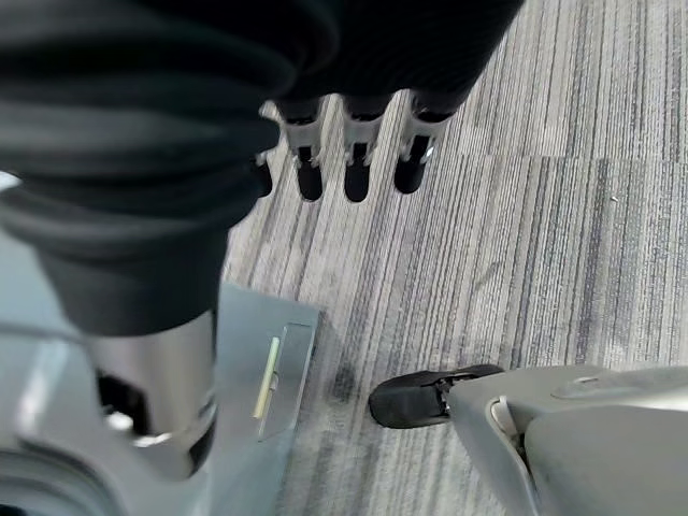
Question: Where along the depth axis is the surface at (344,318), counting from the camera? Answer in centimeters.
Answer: 52.7 centimeters

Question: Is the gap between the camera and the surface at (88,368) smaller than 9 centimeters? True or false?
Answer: False

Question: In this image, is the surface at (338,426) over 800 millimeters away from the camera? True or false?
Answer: False

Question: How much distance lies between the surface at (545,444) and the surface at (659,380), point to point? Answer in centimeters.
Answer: 5.6 centimeters

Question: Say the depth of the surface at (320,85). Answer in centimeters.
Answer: 7.9 centimeters

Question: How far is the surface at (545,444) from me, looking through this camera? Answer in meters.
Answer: 0.098 meters

